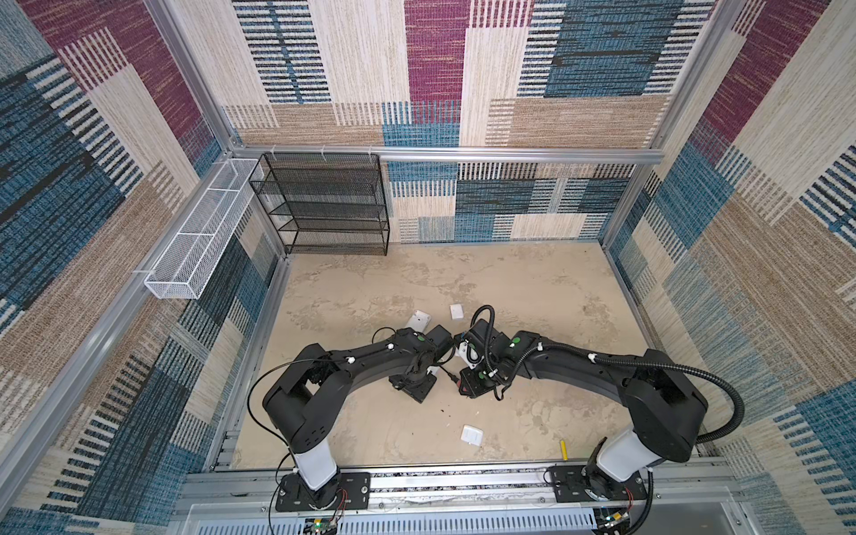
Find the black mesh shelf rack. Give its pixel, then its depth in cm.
(319, 204), 112.5 cm
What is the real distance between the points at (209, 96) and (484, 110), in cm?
69.1
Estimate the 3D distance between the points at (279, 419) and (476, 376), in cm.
42.3
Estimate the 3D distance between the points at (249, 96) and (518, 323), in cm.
95.3
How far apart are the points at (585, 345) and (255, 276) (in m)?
1.043
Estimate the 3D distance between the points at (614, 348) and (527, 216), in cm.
51.6
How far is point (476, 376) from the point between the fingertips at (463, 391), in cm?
11.4
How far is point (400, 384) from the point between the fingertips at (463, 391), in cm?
16.5
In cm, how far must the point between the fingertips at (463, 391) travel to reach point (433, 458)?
16.9
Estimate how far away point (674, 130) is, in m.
0.917
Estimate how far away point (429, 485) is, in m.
0.766
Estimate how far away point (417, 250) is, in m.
1.233
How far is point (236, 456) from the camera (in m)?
0.801
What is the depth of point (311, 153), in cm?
94.0
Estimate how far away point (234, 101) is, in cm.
86.1
